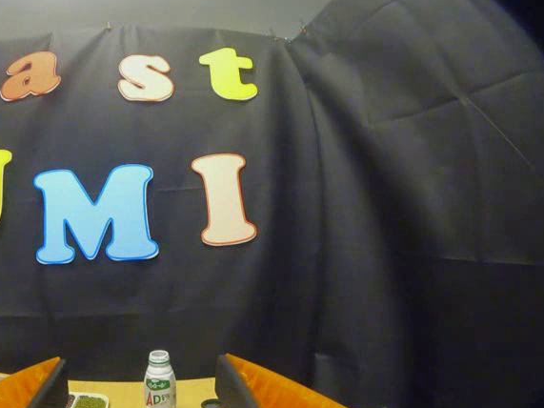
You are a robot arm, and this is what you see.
Taking depth into account, the small bottle seen at [160, 389] and the surface at [177, 334] are 34.9 cm apart.
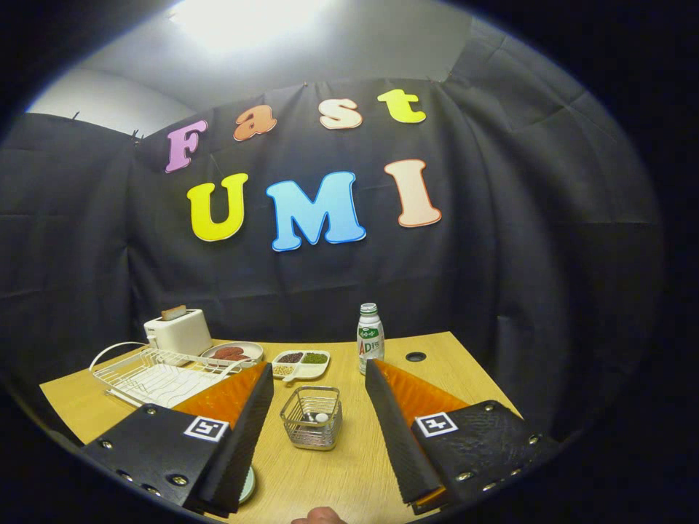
Taking depth into account, the surface at [345, 351] and the bottle seen at [370, 338] are 22.2 cm apart.
